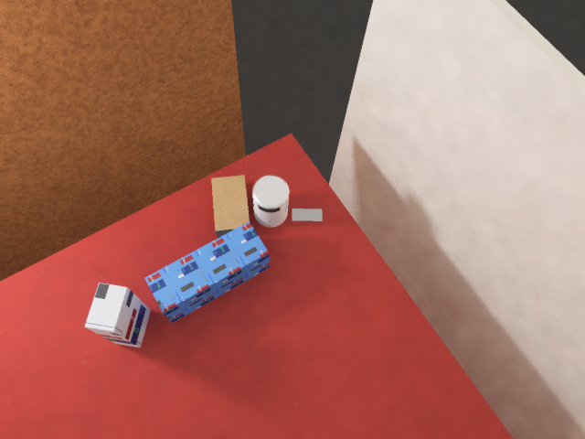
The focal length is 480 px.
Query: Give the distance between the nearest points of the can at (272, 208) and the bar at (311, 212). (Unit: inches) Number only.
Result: 0.4
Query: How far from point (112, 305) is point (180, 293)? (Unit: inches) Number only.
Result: 5.1
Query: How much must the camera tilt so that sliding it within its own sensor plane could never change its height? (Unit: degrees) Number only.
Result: 23
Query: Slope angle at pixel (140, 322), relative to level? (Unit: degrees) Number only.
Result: 90
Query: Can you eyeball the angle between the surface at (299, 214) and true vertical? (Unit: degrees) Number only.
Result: 90
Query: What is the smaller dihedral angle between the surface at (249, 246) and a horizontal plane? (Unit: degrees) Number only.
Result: 0
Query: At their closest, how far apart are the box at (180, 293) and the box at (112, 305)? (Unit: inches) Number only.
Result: 1.0
